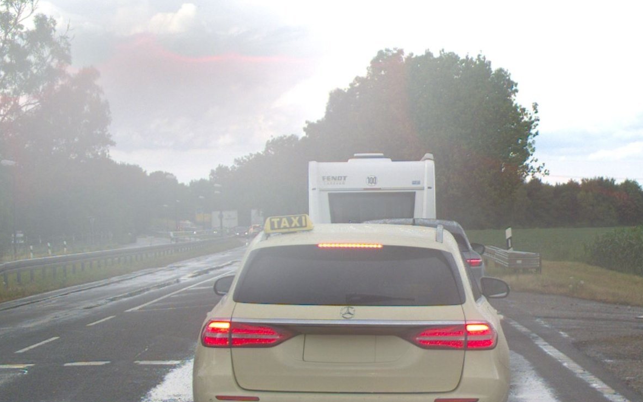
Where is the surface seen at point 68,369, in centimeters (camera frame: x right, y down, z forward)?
(-259, 171, 1924)

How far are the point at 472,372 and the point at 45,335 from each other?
646 inches

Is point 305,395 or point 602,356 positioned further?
point 602,356

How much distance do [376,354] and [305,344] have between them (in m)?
0.38

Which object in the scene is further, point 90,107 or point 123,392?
point 90,107

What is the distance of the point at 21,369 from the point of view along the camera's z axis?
1934 centimetres

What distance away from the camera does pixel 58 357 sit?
2092 centimetres

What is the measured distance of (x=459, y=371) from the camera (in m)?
9.98

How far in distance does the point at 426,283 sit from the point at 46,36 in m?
59.2

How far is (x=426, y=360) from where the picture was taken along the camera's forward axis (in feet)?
32.9

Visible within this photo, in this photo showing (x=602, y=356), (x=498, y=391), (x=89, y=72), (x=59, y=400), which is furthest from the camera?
(x=89, y=72)

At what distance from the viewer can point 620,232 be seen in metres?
77.8

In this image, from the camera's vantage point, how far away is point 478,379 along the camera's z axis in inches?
394

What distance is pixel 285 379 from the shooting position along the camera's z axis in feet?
32.9

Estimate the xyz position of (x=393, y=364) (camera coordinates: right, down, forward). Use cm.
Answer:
(39, 87, 1004)

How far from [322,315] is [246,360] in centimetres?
47

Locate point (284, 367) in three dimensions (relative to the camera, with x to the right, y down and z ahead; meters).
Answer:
(-0.20, 0.88, 10.04)

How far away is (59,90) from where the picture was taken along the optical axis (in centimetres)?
6821

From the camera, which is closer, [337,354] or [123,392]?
[337,354]

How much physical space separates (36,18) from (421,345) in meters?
62.0

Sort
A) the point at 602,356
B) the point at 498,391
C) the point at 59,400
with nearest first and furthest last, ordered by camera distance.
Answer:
the point at 498,391
the point at 59,400
the point at 602,356

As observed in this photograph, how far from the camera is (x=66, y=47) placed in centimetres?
7235

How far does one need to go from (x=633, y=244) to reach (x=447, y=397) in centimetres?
6462
